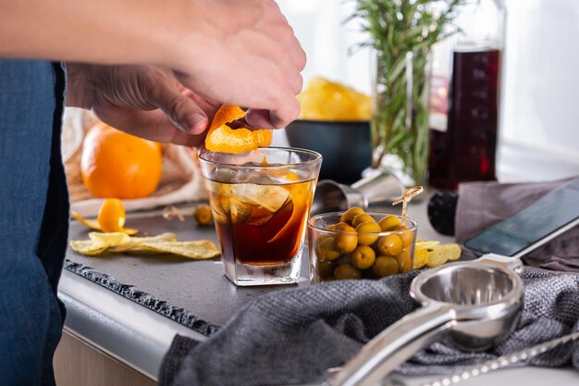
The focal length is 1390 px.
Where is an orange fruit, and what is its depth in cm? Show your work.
Position in the image: (119, 164)
Edges: (82, 150), (160, 178)
Span in the image = sqrt((160 - 82)^2 + (178 - 150)^2) = 83 px
Actual span: about 7.3 cm
Distance = focal length * actual span / span in the image = 1390 * 7.3 / 83 = 122.3 cm
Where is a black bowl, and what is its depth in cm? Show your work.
Position in the image: (335, 146)
Edges: (288, 125), (370, 162)
Span in the image = sqrt((370 - 288)^2 + (162 - 125)^2) = 90 px
Actual span: about 8.7 cm
Distance = focal length * actual span / span in the image = 1390 * 8.7 / 90 = 134.4 cm
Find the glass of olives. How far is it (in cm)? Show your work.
Position in the image: (360, 245)
Edges: (308, 248), (415, 241)
Span in the image = sqrt((415 - 308)^2 + (248 - 241)^2) = 107 px
Actual span: about 7.3 cm
Distance = focal length * actual span / span in the image = 1390 * 7.3 / 107 = 94.8 cm
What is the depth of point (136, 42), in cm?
80.7
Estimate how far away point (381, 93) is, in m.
1.332
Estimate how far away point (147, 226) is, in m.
1.177
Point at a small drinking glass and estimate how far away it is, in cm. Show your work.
Position in the image: (261, 210)
Edges: (261, 149), (261, 284)
Span in the image = 284 - 149 = 135 px
Actual span: about 9.5 cm
Distance = focal length * actual span / span in the image = 1390 * 9.5 / 135 = 97.8 cm
